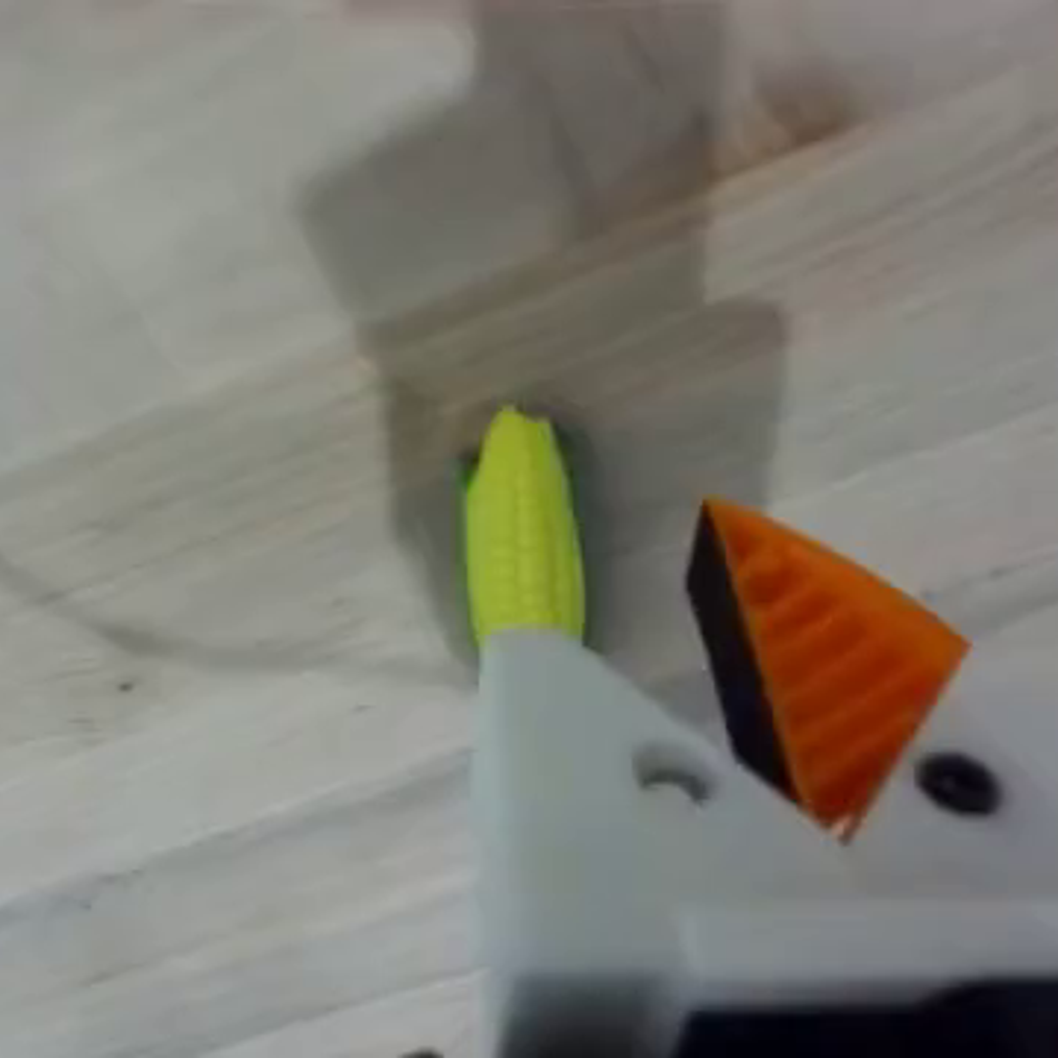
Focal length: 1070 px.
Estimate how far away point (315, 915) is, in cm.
35.7
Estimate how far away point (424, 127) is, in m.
0.28
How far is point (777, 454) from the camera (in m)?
0.31
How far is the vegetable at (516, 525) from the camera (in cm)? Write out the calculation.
Actual size ~ 3.3 cm
Edge pixels: (461, 529), (578, 522)
Apparent size = sqrt((578 - 461)**2 + (529 - 522)**2) = 117 px
Depth = focal length * actual size / apparent size = 1070 * 3.3 / 117 = 30.2 cm
